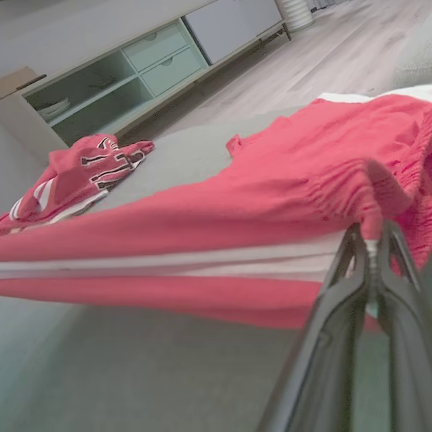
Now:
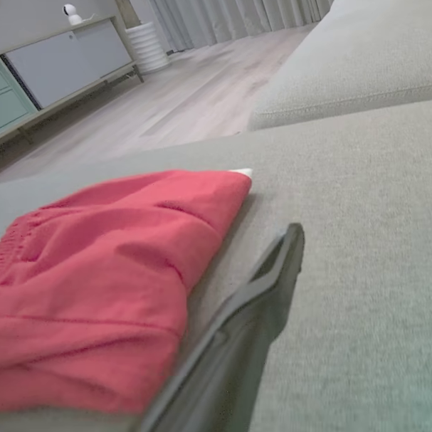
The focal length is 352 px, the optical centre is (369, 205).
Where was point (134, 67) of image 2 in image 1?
[283, 25]
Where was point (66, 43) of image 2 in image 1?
[230, 4]
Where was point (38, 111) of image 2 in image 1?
[209, 66]
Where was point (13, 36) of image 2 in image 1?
[189, 0]
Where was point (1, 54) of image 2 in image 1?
[182, 16]
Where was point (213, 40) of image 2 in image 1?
out of view
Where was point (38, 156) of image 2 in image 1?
[208, 106]
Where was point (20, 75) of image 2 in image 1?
[196, 34]
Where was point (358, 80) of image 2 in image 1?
out of view
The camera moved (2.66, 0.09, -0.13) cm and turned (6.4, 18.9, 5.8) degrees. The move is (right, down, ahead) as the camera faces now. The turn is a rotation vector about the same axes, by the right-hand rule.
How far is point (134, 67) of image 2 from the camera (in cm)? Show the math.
Match in image 1: (283, 25)
Lens distortion: small
With the camera's turn undone = (283, 25) rotated by (-6.4, -18.9, -5.8) degrees = (133, 65)
Parallax in y = 65 − 67 = -2 px, too small to triangulate
Depth ≈ 263.5 cm
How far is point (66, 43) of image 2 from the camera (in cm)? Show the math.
Match in image 1: (230, 4)
Lens distortion: too large to triangulate
Depth ≈ 207.1 cm
